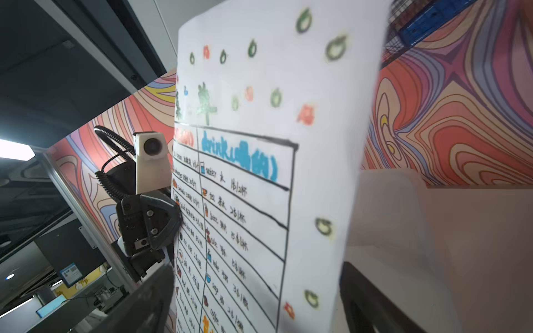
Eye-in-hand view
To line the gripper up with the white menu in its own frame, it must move 9 cm up.
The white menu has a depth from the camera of 7 cm.
